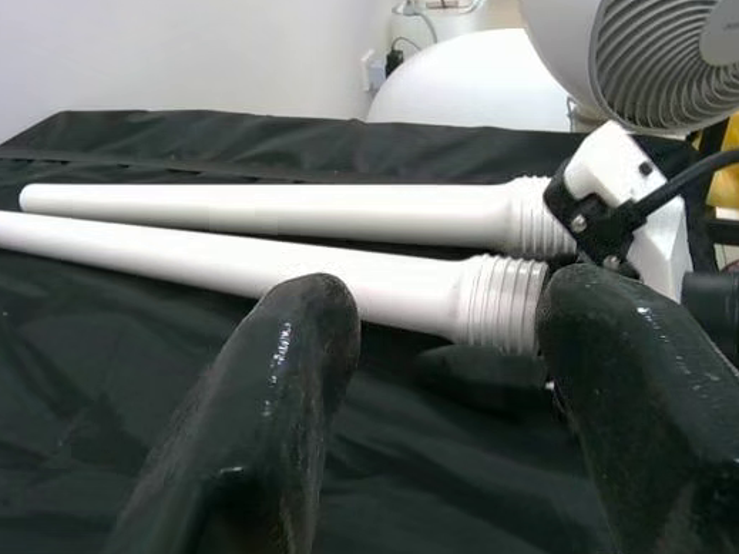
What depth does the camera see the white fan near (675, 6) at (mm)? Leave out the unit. 529
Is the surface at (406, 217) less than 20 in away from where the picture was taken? Yes
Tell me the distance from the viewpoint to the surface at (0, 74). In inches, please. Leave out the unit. 18.1
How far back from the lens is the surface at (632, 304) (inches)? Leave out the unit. 2.9
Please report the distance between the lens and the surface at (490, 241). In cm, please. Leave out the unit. 26.2
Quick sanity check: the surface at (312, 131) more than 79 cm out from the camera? No
